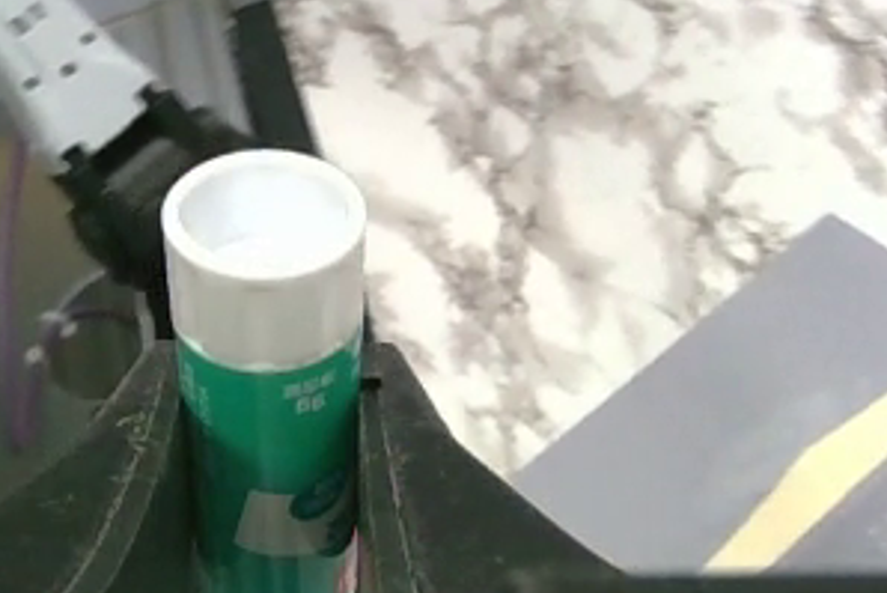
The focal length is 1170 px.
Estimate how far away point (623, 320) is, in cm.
58.9
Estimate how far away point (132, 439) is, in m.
0.111
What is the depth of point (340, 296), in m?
0.111
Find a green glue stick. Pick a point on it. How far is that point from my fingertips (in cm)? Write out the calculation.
Where the fingertips would meet: at (281, 370), depth ≈ 14.9 cm
Green glue stick: at (266, 224), depth ≈ 11.3 cm
Forward = object depth - fingertip depth = 11.3 - 14.9 = -3.6 cm
Right of the fingertips ≈ 0.0 cm
Down from the fingertips ≈ -1.9 cm
Distance = √(forward² + right² + down²) = √((-3.6)² + 0.0² + (-1.9)²) = 4.1 cm
